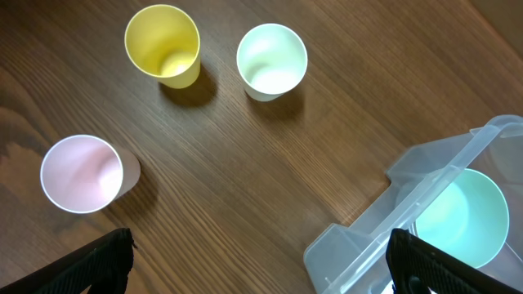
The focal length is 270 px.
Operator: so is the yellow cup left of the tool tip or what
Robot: yep
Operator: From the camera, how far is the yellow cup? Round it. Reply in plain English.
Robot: 0.32 metres, roughly.
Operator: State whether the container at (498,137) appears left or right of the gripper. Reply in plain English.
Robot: The container? right.
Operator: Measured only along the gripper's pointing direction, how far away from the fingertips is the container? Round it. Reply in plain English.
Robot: The container: 0.18 metres.
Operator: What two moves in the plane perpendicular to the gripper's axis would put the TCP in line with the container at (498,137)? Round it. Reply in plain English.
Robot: Shift 0.25 metres right and 0.04 metres down.
